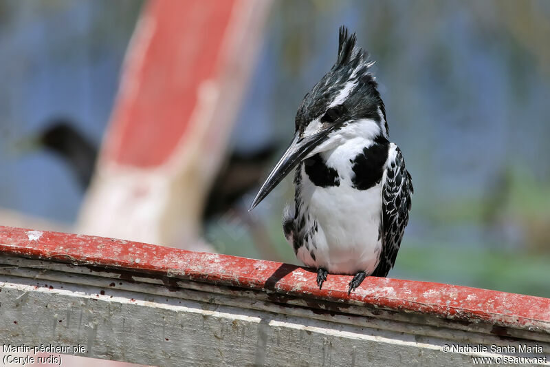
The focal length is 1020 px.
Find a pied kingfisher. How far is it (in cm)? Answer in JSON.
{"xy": [345, 175], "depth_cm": 68.5}
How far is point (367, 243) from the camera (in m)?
0.71
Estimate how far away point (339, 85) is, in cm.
67.6
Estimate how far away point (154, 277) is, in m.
0.59
